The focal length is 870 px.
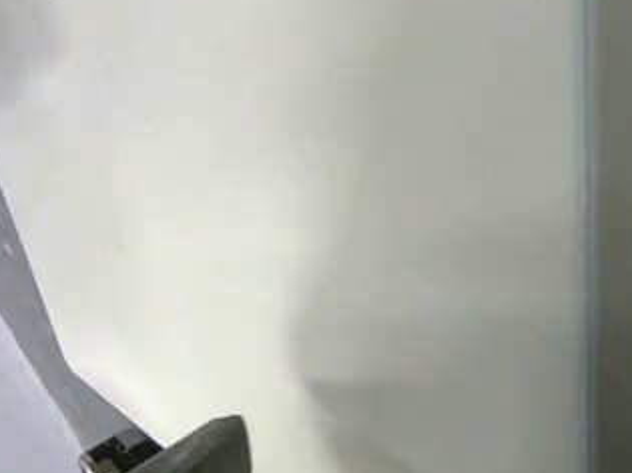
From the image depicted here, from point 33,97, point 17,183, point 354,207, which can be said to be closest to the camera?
point 354,207

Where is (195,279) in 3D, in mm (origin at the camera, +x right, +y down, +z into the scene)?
(-24, 9, 189)

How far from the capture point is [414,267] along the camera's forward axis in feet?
0.393

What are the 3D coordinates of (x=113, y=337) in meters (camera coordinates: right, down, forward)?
(-0.056, 0.029, 0.255)

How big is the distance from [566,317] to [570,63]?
0.097 feet

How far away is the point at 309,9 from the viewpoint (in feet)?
0.392

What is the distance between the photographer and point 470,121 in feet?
0.328

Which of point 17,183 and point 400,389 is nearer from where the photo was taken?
point 400,389

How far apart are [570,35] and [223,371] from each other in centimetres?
12.9

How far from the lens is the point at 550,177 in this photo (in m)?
0.092

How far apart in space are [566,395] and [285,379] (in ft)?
0.251

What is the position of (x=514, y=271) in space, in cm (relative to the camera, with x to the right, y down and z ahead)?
(2.4, 0.4, 10.2)

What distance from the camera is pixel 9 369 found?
700 millimetres

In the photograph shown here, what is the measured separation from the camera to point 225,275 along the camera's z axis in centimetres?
17.5

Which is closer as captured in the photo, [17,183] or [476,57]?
[476,57]

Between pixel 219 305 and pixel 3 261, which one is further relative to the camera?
pixel 3 261

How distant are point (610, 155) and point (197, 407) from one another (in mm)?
152

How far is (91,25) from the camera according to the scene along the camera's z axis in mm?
182

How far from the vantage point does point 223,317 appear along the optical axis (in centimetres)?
18.3

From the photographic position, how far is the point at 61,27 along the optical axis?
0.195 meters

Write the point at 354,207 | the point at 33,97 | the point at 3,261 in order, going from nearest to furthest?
the point at 354,207
the point at 33,97
the point at 3,261

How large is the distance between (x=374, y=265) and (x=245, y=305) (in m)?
0.049
